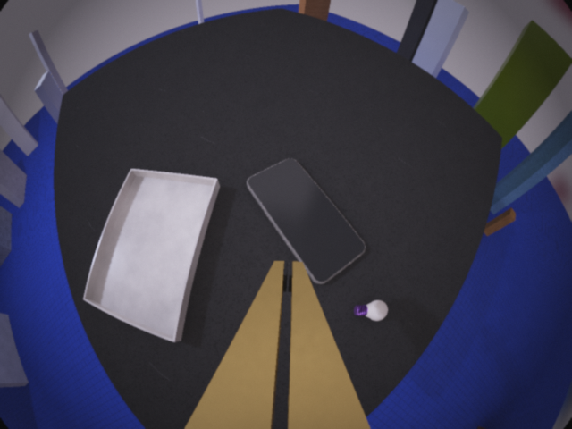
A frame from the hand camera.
The bulb at pixel <372, 310> and the phone at pixel <306, 220>: how much farther off is the second one (inches)? Round it.
2

delta depth the point at <440, 391> vs the tray at pixel <152, 250> (inches)? Round it.
19

From where this photo was taken, how far away is the point at <255, 219> (inches)? Round it.
10

How much more depth does the point at <178, 51> have than the point at <122, 197> (inches)? Round it.
9

How far into the scene is the point at <347, 302>, counting from the camera (inches)? Round it.
9

How far away from the viewer does the point at <164, 290> sit (inches)? Round it.
8

Work out how far the phone at pixel <306, 220> is from the bulb at pixel <372, 310>. (in inches) Round it.
5

